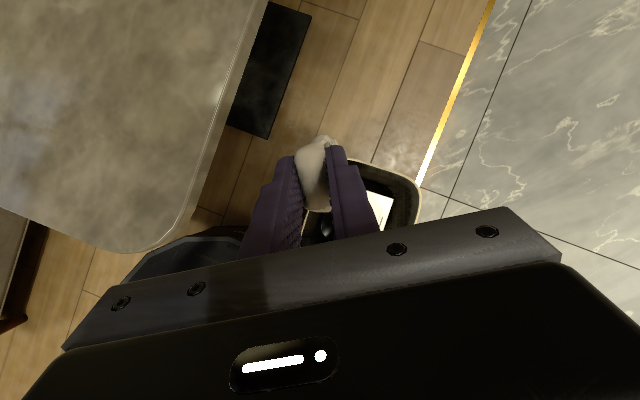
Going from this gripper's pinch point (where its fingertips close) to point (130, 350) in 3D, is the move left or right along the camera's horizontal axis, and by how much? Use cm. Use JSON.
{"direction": "left", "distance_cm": 3.5}

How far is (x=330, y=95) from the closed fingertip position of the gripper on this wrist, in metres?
0.830

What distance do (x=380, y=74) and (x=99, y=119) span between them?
0.865m

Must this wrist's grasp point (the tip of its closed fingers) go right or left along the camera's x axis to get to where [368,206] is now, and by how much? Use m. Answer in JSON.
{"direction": "right", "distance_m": 0.022}

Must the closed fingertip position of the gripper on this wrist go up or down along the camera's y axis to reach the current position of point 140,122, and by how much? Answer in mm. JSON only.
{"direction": "up", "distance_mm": 40}

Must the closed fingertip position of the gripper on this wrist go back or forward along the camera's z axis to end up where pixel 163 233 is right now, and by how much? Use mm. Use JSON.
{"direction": "forward", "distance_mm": 42}

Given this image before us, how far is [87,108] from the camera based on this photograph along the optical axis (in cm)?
22.7

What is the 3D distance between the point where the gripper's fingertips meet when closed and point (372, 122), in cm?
81.1

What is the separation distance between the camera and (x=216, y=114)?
0.720 ft

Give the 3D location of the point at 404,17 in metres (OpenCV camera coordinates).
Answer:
(0.267, -0.577, 0.919)

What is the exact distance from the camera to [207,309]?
0.066 metres

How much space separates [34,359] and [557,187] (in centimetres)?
192.0

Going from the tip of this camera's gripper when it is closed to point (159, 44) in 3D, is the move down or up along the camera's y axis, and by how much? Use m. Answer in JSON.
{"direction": "up", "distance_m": 0.098}

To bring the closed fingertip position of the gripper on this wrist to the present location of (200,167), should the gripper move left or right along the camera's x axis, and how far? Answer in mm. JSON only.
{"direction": "left", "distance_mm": 88}

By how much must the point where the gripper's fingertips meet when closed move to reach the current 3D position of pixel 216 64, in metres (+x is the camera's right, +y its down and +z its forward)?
(-0.073, -0.081, 0.032)

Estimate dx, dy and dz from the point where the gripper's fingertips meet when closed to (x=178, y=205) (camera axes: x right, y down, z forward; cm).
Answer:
(-10.5, 2.4, 4.0)

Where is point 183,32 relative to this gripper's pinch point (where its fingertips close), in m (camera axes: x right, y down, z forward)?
(-0.098, -0.106, 0.033)

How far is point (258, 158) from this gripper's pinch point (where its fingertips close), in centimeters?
82.8

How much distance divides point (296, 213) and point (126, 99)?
18.1 cm

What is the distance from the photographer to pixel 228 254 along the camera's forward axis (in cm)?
74.3
